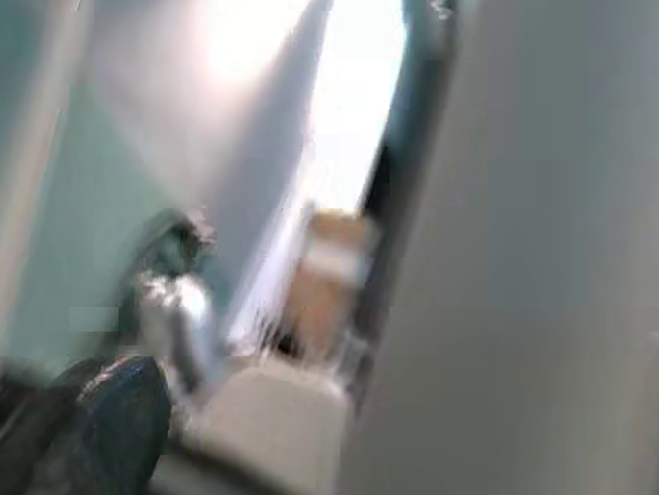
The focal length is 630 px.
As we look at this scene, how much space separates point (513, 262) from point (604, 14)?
0.098 ft

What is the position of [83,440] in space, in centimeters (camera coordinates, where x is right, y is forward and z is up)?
(-2.8, 6.9, -2.2)

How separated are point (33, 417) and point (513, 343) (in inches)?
2.14

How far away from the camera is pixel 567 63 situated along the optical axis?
2.84 inches

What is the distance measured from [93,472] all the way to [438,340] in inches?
1.68

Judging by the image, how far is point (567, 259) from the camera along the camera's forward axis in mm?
67

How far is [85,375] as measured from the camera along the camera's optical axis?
81 millimetres

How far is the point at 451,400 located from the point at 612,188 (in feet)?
0.09

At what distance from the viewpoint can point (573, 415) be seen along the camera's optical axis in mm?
65

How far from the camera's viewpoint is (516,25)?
7.5 centimetres

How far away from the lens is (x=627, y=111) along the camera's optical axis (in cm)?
7.1

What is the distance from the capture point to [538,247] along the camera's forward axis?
0.07 meters

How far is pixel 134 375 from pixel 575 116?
6.6cm

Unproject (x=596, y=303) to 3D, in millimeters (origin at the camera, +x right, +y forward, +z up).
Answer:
(28, 67, -6)

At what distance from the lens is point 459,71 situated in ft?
0.26

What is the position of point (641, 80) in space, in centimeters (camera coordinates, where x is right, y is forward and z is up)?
(3.4, 7.2, 1.8)

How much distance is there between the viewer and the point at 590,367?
6.6 centimetres

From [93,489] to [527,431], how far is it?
1.93 inches
